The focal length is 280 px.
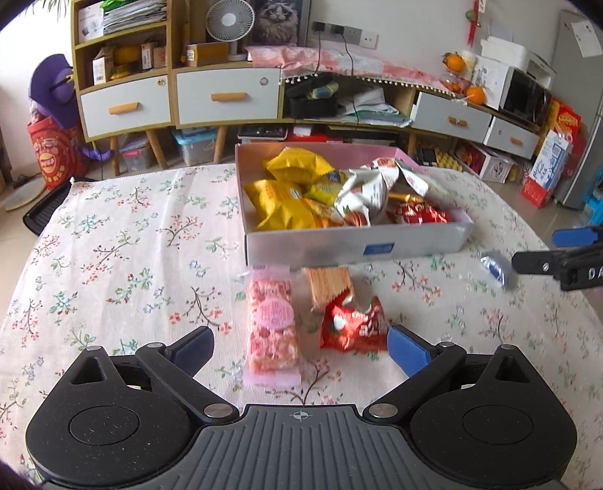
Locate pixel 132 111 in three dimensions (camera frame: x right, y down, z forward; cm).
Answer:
(-61.6, -54.0, 77.6)

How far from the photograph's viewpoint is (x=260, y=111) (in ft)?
2.995

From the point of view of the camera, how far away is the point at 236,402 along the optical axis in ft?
0.571

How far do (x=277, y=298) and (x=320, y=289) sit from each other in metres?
0.038

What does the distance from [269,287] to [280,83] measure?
900 millimetres

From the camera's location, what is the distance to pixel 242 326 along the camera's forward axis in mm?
219

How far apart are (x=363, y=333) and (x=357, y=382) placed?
4.1cm

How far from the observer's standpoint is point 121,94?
0.718 metres

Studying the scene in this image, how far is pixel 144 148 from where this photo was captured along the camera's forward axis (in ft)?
3.058

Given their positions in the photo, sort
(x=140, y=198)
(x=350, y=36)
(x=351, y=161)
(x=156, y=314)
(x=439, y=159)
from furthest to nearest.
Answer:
1. (x=439, y=159)
2. (x=350, y=36)
3. (x=351, y=161)
4. (x=140, y=198)
5. (x=156, y=314)

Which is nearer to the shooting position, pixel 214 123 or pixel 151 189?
pixel 151 189

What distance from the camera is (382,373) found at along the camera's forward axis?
0.651 ft

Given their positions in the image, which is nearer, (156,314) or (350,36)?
(156,314)

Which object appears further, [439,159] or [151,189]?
[439,159]

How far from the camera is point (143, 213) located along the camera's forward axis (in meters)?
0.309

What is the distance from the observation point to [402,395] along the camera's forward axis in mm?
66

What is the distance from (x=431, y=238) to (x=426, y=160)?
36.72 inches

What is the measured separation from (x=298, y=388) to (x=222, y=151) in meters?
1.056

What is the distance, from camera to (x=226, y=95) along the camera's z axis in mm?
833

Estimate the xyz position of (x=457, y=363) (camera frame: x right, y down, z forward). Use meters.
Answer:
(0.052, 0.034, 0.079)

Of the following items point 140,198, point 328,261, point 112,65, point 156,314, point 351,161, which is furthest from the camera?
point 112,65

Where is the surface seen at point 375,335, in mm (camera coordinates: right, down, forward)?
(51, 52, 188)

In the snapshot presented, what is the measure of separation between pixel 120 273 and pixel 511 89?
1.620m
